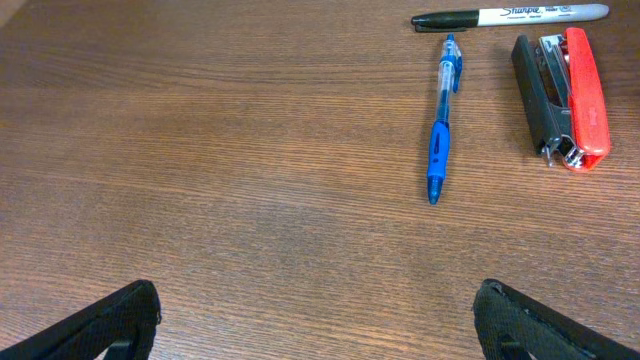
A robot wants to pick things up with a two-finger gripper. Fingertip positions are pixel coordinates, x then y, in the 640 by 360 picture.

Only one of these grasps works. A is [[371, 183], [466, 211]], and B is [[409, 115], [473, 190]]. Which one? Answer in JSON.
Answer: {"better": "B", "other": "off_balance"}

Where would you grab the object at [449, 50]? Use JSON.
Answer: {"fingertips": [[418, 109], [465, 113]]}

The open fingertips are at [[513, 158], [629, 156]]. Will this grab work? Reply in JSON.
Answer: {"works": false, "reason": "off_balance"}

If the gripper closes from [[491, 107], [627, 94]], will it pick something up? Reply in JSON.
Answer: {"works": true}

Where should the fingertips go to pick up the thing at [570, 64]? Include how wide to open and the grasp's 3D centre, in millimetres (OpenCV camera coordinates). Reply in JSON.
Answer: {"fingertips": [[504, 101], [609, 99]], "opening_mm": 60, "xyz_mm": [152, -52, 209]}

